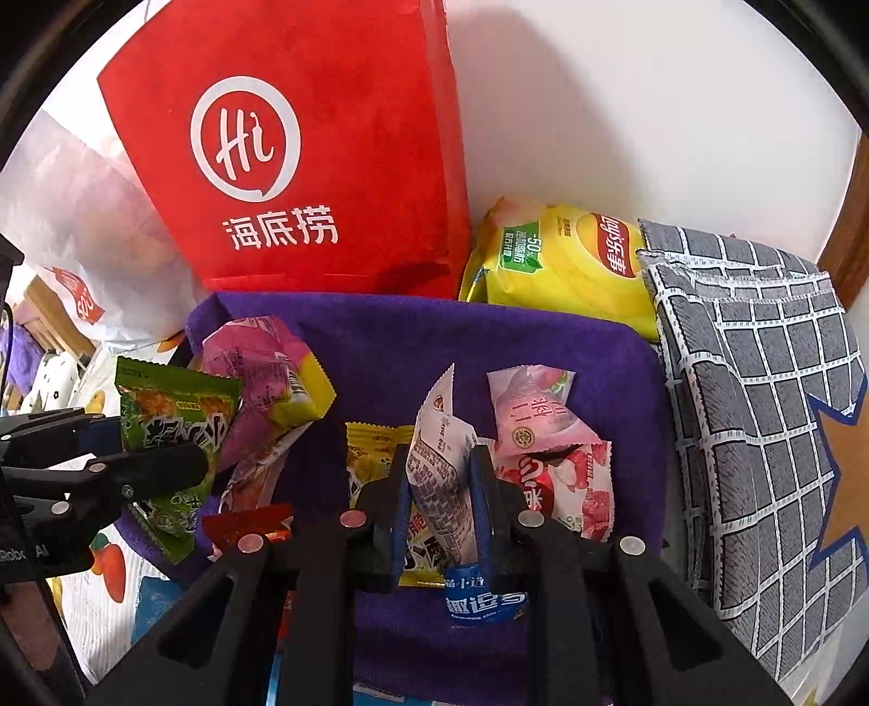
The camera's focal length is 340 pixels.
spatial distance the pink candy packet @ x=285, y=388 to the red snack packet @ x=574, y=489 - 14.7cm.
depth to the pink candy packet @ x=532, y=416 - 15.8cm.
